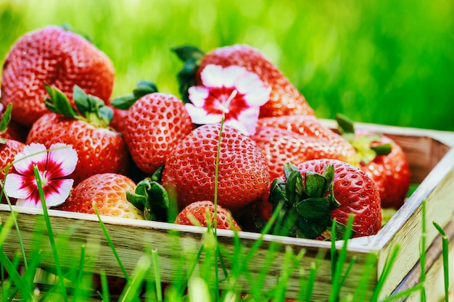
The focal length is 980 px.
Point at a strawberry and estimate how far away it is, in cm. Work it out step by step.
Position in the image: (250, 63)
Opposite edges: (173, 50), (312, 109)
Size in pixels = √((312 − 173)² + (109 − 50)²) = 151 px
Real size ≈ 5.7 cm
Distance from the camera = focal length × real size ÷ size in pixels = 980 × 5.7 ÷ 151 = 37.0 cm
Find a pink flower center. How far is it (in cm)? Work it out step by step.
Position in the image: (225, 102)
Opposite edges: (206, 98), (248, 106)
Size in pixels = √((248 − 206)² + (106 − 98)²) = 43 px
Real size ≈ 1.5 cm
Distance from the camera = focal length × real size ÷ size in pixels = 980 × 1.5 ÷ 43 = 34.2 cm
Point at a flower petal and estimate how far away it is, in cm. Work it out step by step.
Position in the image: (201, 115)
Opposite edges: (186, 108), (220, 122)
Size in pixels = √((220 − 186)² + (122 − 108)²) = 37 px
Real size ≈ 1.2 cm
Distance from the camera = focal length × real size ÷ size in pixels = 980 × 1.2 ÷ 37 = 31.8 cm
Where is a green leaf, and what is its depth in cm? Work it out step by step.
Position in the image: (134, 95)
Opposite edges: (114, 106), (155, 84)
Size in pixels = √((155 − 114)² + (106 − 84)²) = 47 px
Real size ≈ 1.7 cm
Distance from the camera = focal length × real size ÷ size in pixels = 980 × 1.7 ÷ 47 = 35.4 cm
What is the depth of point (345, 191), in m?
0.29
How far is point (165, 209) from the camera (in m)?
0.30
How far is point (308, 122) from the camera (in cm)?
34.5
